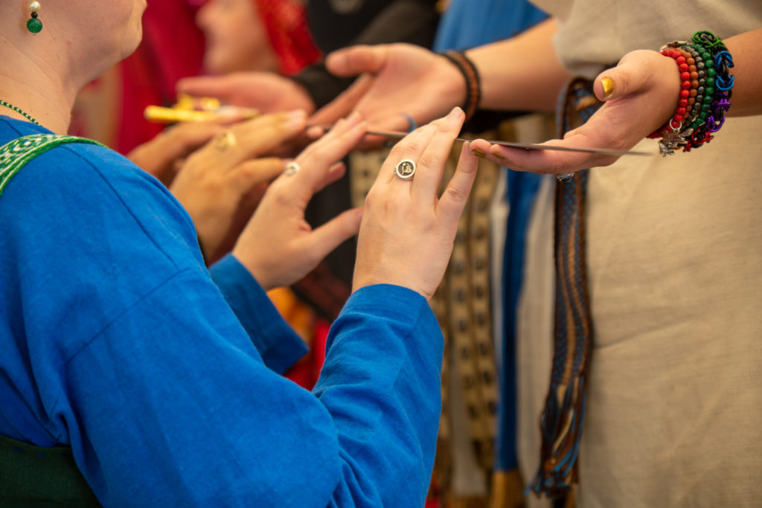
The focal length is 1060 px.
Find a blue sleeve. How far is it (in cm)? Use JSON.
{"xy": [257, 315], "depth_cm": 102.5}
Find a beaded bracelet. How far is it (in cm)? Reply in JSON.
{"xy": [697, 92], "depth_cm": 82.1}
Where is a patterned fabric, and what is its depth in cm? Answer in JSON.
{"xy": [568, 316], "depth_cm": 102.0}
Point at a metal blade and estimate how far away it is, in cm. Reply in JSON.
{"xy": [517, 144], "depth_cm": 81.2}
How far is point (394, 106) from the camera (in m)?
1.15
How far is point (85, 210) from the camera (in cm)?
73.6
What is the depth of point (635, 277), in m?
0.96
